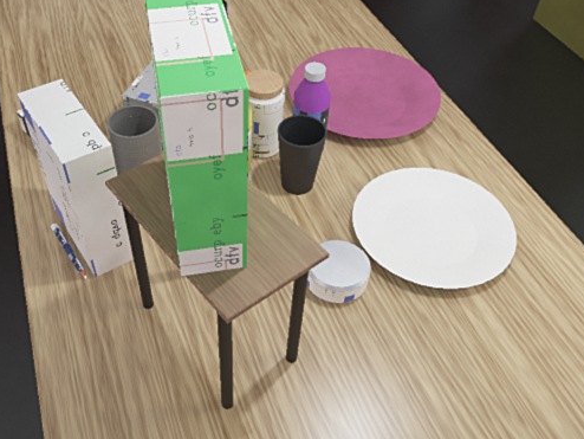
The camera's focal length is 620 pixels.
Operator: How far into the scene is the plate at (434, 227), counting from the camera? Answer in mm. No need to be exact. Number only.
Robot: 915
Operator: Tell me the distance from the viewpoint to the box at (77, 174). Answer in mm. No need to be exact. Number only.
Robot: 688
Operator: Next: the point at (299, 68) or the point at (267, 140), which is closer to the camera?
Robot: point at (267, 140)
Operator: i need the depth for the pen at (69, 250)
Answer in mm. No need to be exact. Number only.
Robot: 837
